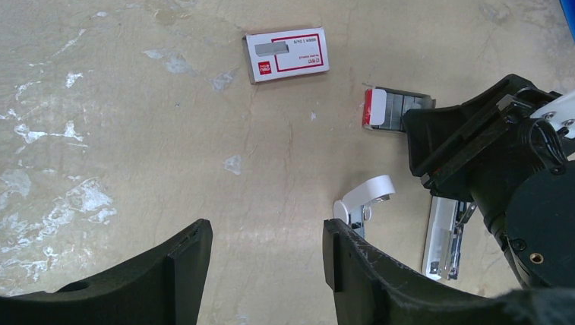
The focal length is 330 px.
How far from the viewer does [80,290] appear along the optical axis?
0.067 meters

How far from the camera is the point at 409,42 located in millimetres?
331

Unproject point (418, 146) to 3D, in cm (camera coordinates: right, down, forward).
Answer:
(11.5, -1.4, 28.6)

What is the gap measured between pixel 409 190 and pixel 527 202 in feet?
0.616

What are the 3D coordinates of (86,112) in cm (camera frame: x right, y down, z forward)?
(-14.8, -3.7, 24.0)

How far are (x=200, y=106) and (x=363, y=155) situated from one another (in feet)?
0.529

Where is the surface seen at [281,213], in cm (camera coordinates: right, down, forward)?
(-0.6, 4.7, 30.1)

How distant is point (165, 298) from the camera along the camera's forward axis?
8.7 centimetres

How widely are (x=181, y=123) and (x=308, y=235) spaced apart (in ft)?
0.503

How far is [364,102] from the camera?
0.319 meters

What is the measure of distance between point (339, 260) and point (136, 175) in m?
0.196

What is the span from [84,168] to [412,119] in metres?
0.275

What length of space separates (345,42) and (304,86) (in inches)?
2.33

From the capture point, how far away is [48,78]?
9.07 inches

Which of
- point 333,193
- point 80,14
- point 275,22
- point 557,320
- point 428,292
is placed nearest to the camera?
point 557,320

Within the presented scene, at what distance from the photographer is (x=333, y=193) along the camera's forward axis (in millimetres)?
317

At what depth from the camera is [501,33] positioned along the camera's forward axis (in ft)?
1.225

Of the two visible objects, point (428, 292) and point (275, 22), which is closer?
point (428, 292)

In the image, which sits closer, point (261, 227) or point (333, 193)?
point (261, 227)

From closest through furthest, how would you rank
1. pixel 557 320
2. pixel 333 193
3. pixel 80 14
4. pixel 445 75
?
pixel 557 320 < pixel 80 14 < pixel 333 193 < pixel 445 75

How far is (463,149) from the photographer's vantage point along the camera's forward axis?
0.744 feet

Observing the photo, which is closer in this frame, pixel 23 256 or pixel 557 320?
pixel 557 320

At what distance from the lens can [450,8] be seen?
13.59 inches
